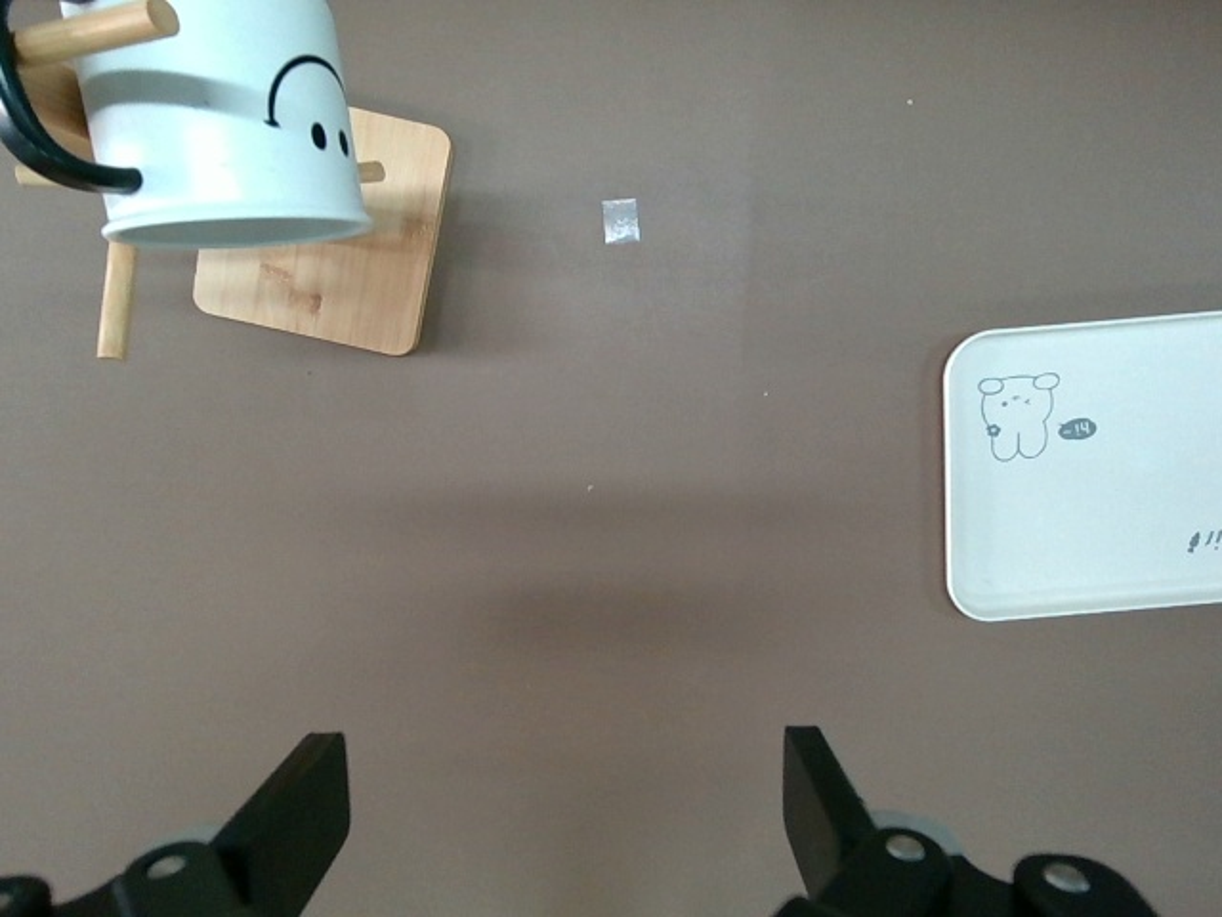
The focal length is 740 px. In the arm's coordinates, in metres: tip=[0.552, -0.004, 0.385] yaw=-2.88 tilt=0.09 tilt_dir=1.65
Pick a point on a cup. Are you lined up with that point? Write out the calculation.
Cup: pixel (218, 119)
Where the gripper would land: (611, 458)
Gap right in the picture ≈ -0.118 m
Gap up in the picture ≈ 0.163 m
Picture right, in the arm's axes = (cos(yaw), sin(yaw)) = (cos(-2.88), sin(-2.88)) = (-0.966, -0.259)
Picture up, in the arm's axes = (-sin(yaw), cos(yaw)) = (0.259, -0.966)
Move = gap right * picture right + gap up * picture up = -0.118 * (-0.966, -0.259) + 0.163 * (0.259, -0.966) = (0.156, -0.127) m
New position = tip + move = (0.552, -0.004) + (0.156, -0.127) = (0.708, -0.131) m
Length of the move = sqrt(0.156^2 + (-0.127)^2) = 0.201 m
Lined up (within 0.02 m)? 0.201 >= 0.02, so no
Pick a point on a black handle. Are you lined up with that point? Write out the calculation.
Black handle: pixel (62, 161)
Where the gripper would land: (611, 458)
Gap right in the picture ≈ -0.154 m
Gap up in the picture ≈ 0.146 m
Picture right, in the arm's axes = (cos(yaw), sin(yaw)) = (cos(-2.88), sin(-2.88)) = (-0.966, -0.259)
Picture up, in the arm's axes = (-sin(yaw), cos(yaw)) = (0.259, -0.966)
Move = gap right * picture right + gap up * picture up = -0.154 * (-0.966, -0.259) + 0.146 * (0.259, -0.966) = (0.187, -0.101) m
New position = tip + move = (0.552, -0.004) + (0.187, -0.101) = (0.739, -0.105) m
Length of the move = sqrt(0.187^2 + (-0.101)^2) = 0.213 m
Lined up (within 0.02 m)? 0.213 >= 0.02, so no
